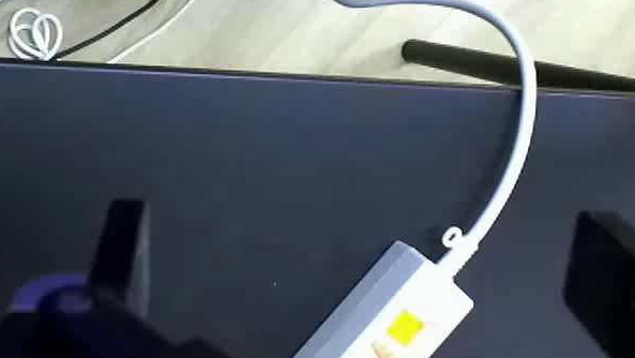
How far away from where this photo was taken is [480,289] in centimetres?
55.8

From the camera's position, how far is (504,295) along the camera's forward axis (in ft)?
1.86

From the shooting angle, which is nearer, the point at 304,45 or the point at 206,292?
the point at 206,292

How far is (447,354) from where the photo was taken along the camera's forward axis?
56.1 cm

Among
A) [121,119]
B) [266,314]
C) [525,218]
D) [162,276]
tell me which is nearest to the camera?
[121,119]

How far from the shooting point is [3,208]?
417mm

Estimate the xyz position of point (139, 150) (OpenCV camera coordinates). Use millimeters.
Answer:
(-102, -16, 439)

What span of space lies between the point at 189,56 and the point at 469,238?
2.799ft

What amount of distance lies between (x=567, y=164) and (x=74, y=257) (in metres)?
0.33

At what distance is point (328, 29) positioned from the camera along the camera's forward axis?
1.36 meters

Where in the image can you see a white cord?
(516, 153)

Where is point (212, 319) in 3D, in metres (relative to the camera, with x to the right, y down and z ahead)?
(-0.065, 0.087, 0.484)

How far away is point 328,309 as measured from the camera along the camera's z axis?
515 mm

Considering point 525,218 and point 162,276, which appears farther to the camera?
point 525,218

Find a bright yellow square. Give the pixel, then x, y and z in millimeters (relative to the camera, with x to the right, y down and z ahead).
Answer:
[404, 326], at (51, 89, 494)

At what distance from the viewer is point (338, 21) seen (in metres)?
1.37

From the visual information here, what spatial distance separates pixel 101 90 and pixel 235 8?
896 millimetres

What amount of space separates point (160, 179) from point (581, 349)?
347 millimetres

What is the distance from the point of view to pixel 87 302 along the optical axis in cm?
11.2
